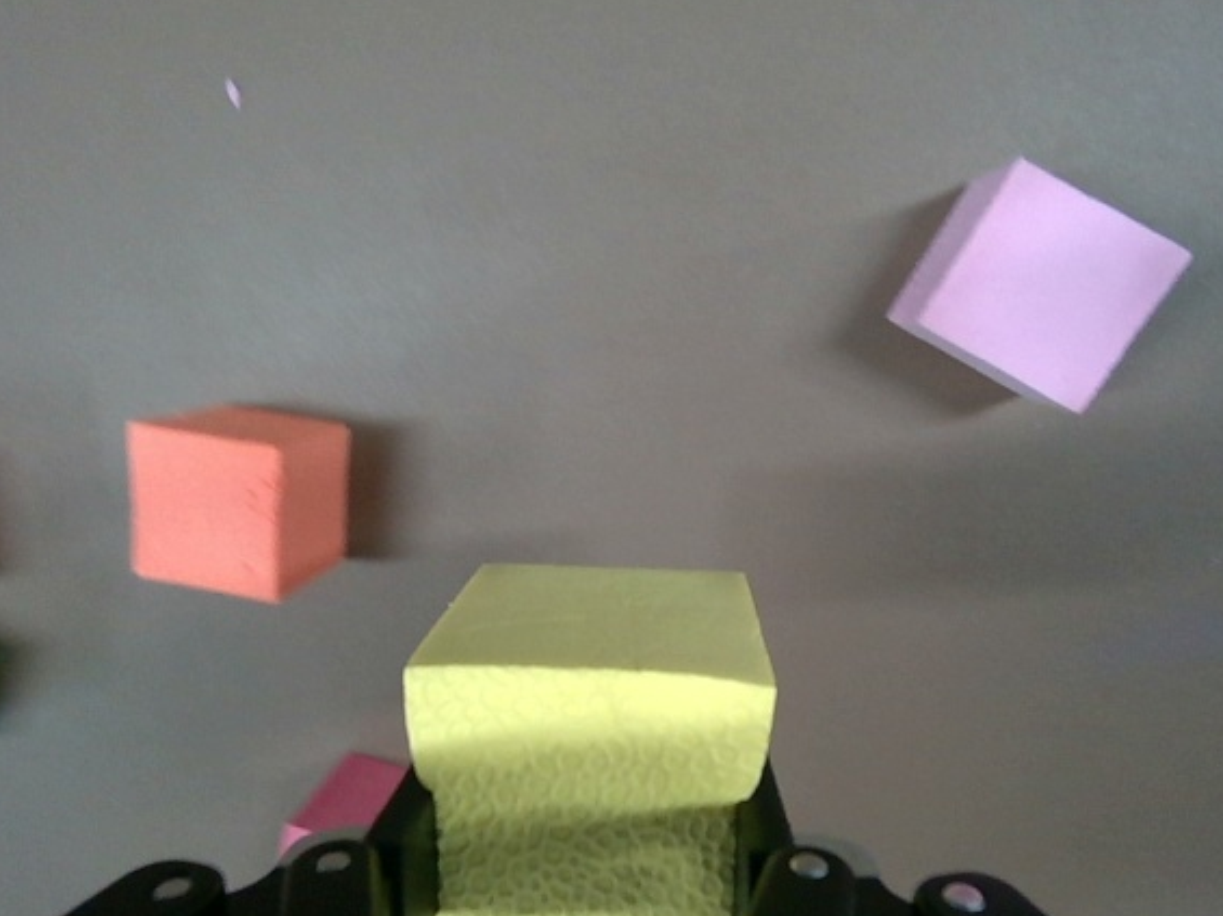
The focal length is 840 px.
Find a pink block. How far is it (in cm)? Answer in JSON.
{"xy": [1040, 286], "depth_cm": 26.8}
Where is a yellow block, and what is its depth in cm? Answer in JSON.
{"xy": [592, 683], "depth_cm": 12.6}
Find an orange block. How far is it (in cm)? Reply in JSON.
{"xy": [237, 503], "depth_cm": 31.4}
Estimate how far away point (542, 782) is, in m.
0.130
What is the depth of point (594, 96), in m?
0.322
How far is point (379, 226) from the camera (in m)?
0.342
